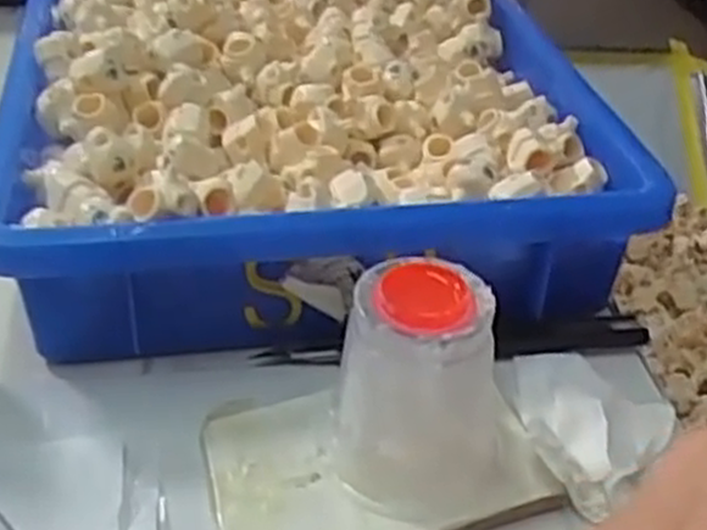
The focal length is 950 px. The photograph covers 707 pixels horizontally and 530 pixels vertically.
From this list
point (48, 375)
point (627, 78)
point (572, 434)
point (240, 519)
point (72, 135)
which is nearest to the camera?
point (240, 519)

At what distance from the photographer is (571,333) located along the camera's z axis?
35.7 cm

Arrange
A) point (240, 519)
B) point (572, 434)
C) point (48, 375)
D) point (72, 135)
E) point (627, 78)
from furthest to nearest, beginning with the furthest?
point (627, 78)
point (72, 135)
point (48, 375)
point (572, 434)
point (240, 519)

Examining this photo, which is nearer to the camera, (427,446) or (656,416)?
(427,446)

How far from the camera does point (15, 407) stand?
1.064 feet

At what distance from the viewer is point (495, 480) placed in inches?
11.56

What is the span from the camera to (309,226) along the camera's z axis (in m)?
0.32

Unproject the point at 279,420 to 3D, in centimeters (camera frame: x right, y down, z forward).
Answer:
(-2.4, 5.1, 31.2)

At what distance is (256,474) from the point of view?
11.55 inches

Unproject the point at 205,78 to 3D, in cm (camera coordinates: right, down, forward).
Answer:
(-6.3, -7.9, 40.5)

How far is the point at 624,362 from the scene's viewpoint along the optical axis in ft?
1.16

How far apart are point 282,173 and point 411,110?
0.08 meters

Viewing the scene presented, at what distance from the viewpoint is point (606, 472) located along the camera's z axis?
0.29 m

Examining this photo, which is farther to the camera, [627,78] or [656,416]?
[627,78]

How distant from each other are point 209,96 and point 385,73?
8.3cm

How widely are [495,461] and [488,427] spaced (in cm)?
1.4

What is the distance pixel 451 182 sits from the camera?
14.04 inches

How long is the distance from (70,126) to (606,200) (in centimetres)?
20.9

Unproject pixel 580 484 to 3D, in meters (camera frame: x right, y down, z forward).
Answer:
(0.070, 0.068, 0.293)

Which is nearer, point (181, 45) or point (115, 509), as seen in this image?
point (115, 509)

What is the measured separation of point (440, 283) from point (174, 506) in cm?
10.7

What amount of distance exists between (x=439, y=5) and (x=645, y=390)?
0.801 feet

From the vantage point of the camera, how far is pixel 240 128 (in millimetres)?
384
